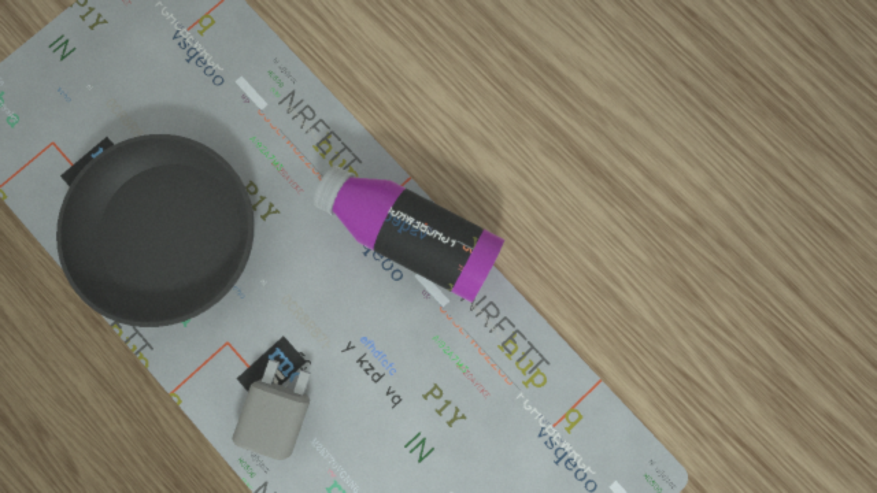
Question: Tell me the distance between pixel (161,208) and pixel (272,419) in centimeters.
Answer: 16.5

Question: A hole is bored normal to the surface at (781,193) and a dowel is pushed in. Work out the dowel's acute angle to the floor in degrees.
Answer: 90

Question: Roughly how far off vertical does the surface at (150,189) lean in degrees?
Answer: 90

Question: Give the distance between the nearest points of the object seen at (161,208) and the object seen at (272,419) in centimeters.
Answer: 5.0

